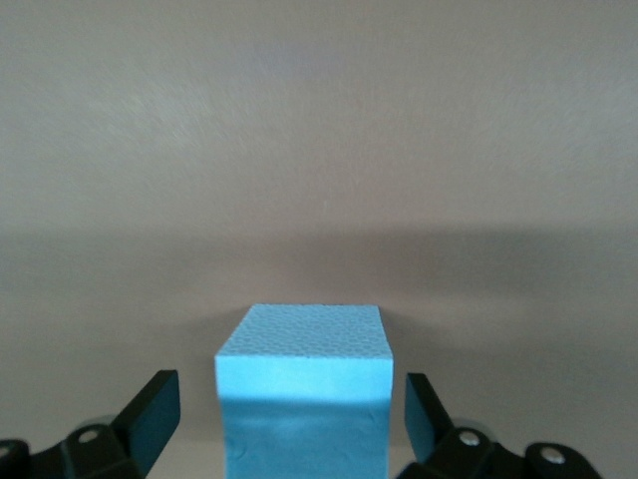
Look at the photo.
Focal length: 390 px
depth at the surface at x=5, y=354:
198 mm
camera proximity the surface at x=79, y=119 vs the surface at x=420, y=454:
the surface at x=420, y=454
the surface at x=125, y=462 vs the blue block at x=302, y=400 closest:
the surface at x=125, y=462
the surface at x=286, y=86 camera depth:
171 mm
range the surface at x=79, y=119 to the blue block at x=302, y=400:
161 mm
